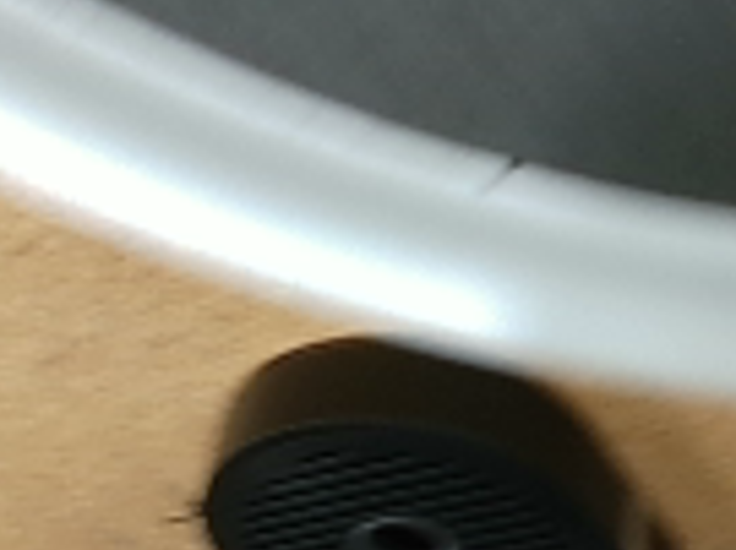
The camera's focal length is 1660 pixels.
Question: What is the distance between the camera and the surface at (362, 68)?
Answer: roughly 15.4 cm

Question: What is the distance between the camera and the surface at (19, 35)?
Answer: roughly 15.4 cm

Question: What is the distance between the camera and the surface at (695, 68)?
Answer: roughly 14.7 cm

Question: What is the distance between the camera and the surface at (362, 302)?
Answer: roughly 15.9 cm

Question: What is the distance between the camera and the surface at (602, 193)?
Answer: roughly 15.8 cm

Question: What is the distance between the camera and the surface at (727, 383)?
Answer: roughly 15.6 cm

